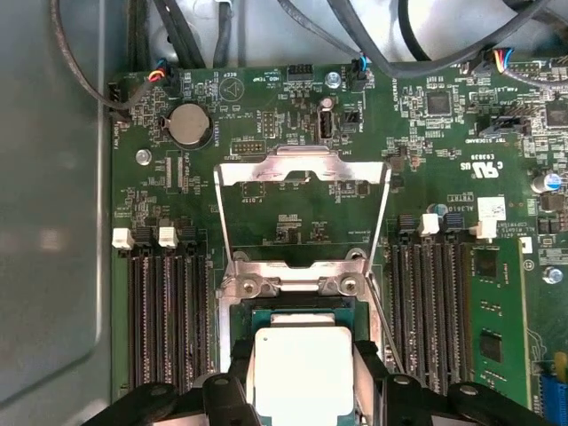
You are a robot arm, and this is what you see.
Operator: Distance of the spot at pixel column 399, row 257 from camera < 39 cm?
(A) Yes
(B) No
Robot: A
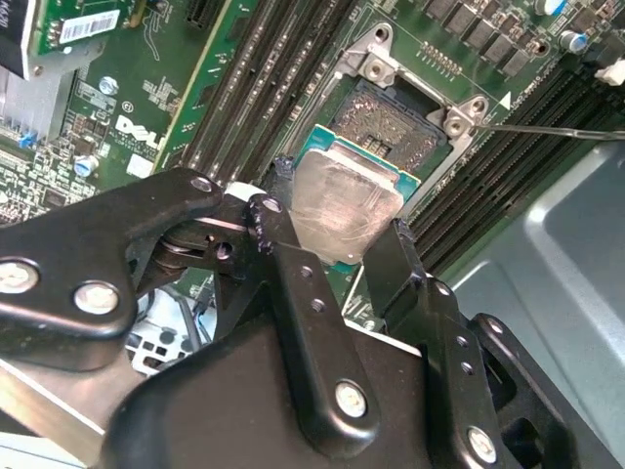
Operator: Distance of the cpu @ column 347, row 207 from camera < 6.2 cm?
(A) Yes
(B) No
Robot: B
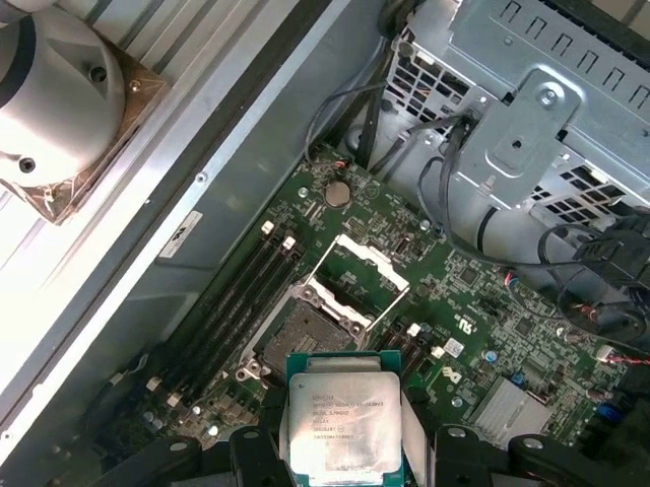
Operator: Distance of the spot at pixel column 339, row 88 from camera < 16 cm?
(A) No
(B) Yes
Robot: A
